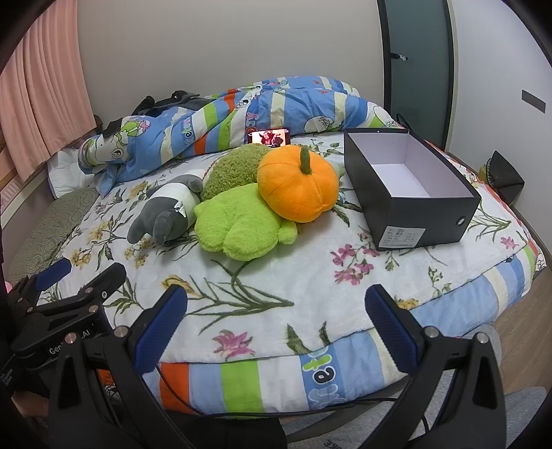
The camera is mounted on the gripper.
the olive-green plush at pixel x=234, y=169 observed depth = 438 mm
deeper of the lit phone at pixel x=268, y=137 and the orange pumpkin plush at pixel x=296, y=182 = the lit phone
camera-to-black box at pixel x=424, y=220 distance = 284 mm
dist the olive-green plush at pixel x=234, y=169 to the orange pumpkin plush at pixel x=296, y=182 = 173 mm
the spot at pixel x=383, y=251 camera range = 339 mm
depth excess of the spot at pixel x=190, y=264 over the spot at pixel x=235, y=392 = 171 mm
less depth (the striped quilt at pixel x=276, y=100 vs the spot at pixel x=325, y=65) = the striped quilt at pixel x=276, y=100
